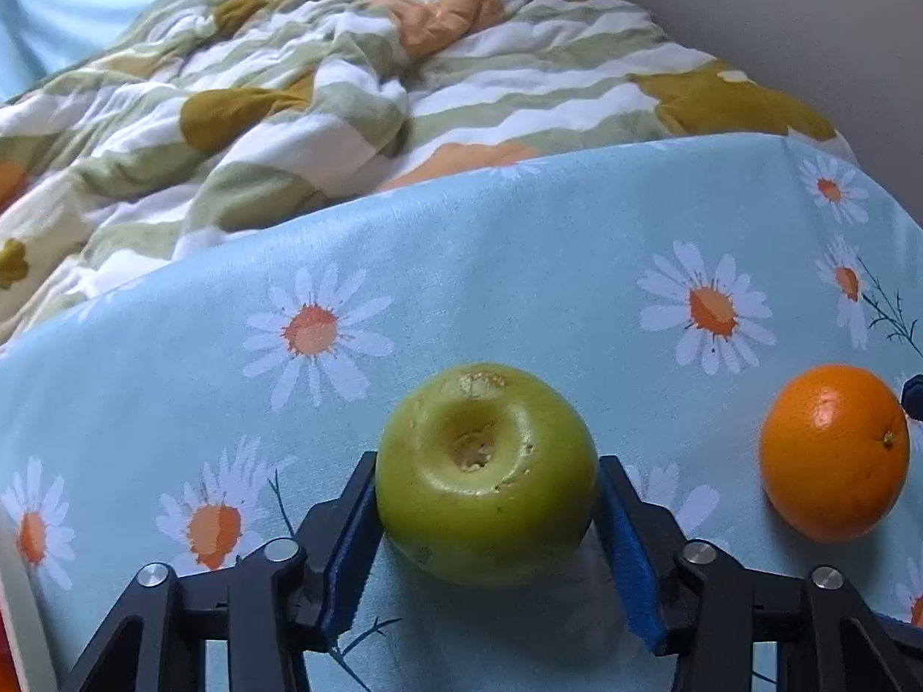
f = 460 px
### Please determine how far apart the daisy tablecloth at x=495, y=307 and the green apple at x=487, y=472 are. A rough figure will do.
About 8 cm.

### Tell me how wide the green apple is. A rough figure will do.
About 5 cm.

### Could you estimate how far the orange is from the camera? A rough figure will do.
About 10 cm.

